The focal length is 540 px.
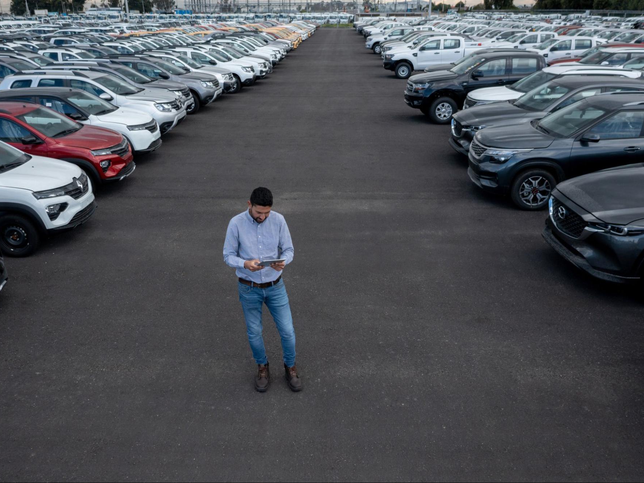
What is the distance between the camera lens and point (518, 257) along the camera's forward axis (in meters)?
7.25

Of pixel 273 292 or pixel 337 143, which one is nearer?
pixel 273 292

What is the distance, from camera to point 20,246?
741cm

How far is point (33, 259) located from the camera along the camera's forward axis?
730 cm

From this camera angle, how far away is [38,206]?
7.16 meters

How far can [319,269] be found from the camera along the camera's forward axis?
6.92m

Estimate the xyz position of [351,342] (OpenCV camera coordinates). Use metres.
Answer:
(0.30, 1.01, 5.37)

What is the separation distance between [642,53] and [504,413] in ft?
61.4

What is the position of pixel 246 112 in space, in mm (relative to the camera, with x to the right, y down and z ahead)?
(-2497, -4248, 17655)

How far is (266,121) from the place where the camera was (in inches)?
629

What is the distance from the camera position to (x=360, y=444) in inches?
160

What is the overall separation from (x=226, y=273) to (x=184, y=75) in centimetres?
1309

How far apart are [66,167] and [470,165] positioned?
6.62 m

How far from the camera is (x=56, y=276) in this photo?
6793 millimetres

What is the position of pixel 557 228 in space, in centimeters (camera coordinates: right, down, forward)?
(294, -16, 672)

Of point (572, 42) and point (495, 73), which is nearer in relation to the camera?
point (495, 73)

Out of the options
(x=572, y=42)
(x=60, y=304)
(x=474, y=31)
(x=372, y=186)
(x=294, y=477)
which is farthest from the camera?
(x=474, y=31)

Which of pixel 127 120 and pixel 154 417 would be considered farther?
pixel 127 120

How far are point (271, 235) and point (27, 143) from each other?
6.55m

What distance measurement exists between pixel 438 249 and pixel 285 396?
12.0 ft

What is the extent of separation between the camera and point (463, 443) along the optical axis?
405cm

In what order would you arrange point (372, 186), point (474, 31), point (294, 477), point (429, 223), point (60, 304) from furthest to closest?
point (474, 31), point (372, 186), point (429, 223), point (60, 304), point (294, 477)

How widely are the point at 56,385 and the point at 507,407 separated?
390 cm
